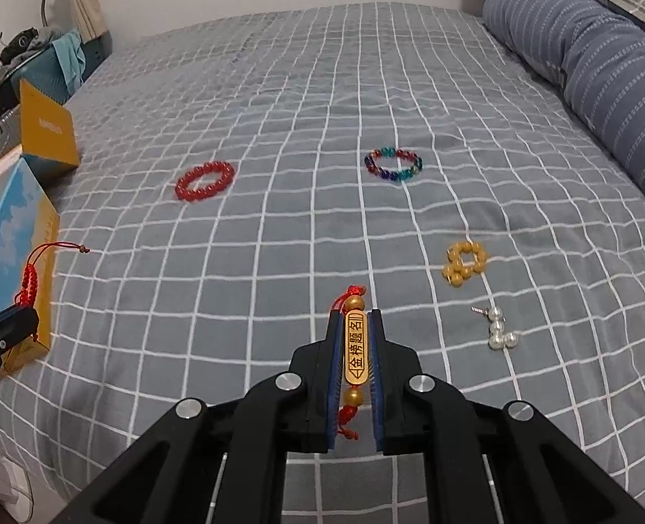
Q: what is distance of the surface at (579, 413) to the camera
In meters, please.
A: approx. 0.162 meters
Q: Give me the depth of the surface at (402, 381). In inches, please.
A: approx. 3.1 inches
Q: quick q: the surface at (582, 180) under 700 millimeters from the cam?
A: yes
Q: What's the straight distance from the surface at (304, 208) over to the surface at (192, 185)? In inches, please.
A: approx. 6.2 inches
